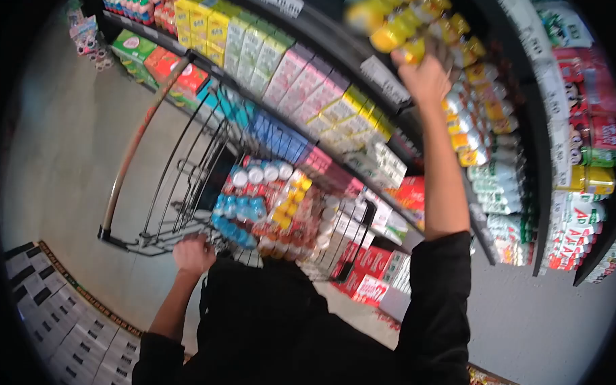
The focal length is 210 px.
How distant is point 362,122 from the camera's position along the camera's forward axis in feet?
1.455

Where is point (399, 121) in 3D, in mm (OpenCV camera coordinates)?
(166, -132, 337)

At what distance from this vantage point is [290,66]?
0.377m

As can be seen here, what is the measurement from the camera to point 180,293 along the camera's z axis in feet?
1.110

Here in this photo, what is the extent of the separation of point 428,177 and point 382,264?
38.22 inches

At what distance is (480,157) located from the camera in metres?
0.337

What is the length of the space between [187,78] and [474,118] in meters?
0.930

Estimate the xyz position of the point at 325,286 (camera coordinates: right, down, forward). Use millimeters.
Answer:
(119, 660, 1348)

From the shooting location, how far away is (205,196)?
1.911 feet

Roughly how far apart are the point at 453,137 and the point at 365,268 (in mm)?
1009

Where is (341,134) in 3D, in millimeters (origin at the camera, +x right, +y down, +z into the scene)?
(88, -156, 539)

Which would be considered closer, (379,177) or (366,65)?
(366,65)

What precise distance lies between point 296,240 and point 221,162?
38.0 centimetres

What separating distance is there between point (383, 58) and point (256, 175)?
1.727ft

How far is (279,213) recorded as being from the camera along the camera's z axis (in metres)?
0.704

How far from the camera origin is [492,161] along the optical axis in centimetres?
33.7

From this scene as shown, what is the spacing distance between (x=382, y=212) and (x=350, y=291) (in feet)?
1.816

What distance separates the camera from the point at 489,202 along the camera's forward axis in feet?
1.346

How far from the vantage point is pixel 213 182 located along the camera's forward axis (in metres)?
0.608
